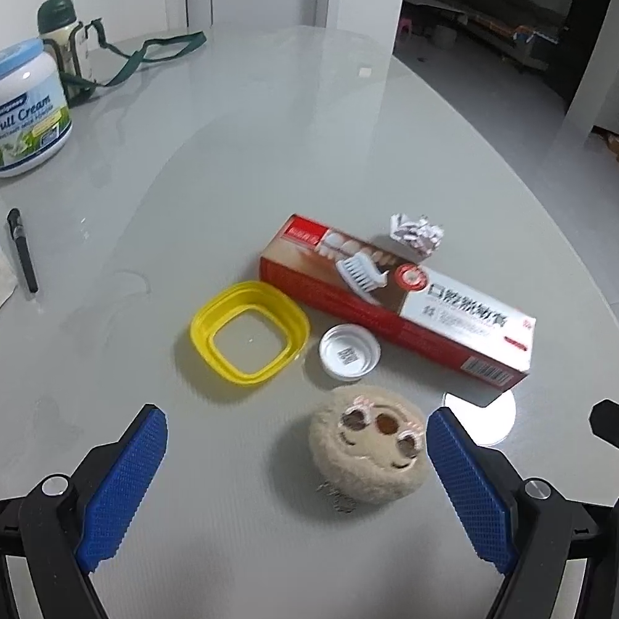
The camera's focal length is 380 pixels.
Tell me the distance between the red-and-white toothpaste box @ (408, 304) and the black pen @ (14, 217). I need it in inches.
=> 15.6 inches.
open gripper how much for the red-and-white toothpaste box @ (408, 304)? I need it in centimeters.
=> 5.9 centimeters.
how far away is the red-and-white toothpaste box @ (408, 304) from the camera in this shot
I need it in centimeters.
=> 24.9 centimeters.
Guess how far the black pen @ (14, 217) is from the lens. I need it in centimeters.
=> 31.5 centimeters.
